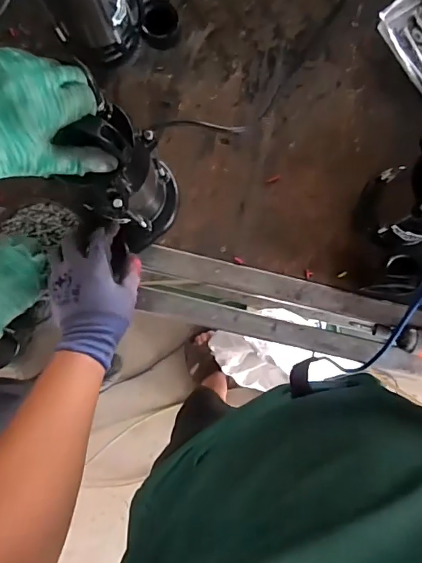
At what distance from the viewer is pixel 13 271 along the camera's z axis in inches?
21.91

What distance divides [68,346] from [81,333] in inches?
0.79

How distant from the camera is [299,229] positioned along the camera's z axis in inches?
26.59

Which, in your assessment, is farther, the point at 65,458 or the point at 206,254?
the point at 206,254

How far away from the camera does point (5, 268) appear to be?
55.6 centimetres

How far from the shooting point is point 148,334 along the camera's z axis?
1.453 m

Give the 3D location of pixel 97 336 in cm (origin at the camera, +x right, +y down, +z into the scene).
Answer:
(-12.6, 6.0, 53.8)

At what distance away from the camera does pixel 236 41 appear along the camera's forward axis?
68.8 cm

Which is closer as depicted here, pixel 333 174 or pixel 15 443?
pixel 15 443

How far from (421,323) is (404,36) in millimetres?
433

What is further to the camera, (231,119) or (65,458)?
(231,119)

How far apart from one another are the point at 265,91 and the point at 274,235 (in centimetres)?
22.6

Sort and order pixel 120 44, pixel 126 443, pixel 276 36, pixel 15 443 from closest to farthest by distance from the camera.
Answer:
pixel 15 443, pixel 120 44, pixel 276 36, pixel 126 443

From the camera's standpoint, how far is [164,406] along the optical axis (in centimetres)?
144.1

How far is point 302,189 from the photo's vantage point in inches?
26.47

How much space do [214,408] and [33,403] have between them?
406mm

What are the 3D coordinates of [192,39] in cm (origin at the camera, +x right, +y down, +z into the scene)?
(-2.7, -36.4, 68.1)

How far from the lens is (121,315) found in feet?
1.858

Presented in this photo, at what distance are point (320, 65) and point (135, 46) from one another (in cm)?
27.7

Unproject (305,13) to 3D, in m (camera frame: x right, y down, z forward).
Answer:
(0.146, -0.412, 0.685)

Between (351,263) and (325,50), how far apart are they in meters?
0.337

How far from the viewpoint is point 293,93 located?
2.285ft

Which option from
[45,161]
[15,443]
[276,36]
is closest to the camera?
[45,161]
